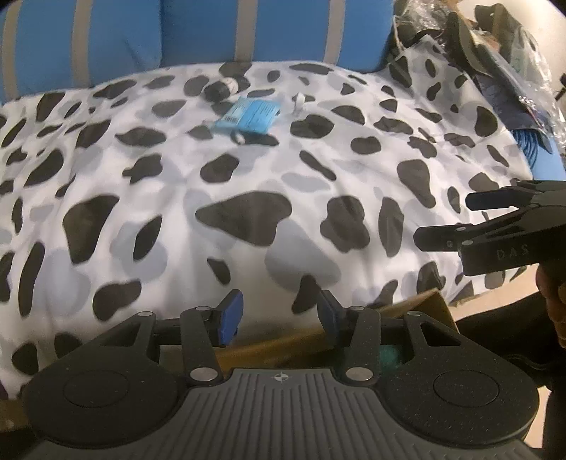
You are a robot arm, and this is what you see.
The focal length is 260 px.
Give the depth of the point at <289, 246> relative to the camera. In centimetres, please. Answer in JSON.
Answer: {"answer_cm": 28.5}
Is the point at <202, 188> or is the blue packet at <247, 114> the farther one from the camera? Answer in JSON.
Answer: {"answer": "blue packet at <247, 114>"}
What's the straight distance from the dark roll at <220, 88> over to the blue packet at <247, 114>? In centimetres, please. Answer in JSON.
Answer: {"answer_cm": 10.2}
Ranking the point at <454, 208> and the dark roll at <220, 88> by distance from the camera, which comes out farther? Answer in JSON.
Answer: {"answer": "dark roll at <220, 88>"}
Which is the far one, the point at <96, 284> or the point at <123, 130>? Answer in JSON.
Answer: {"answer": "point at <123, 130>"}
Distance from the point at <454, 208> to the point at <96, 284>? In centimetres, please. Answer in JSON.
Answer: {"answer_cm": 50.7}
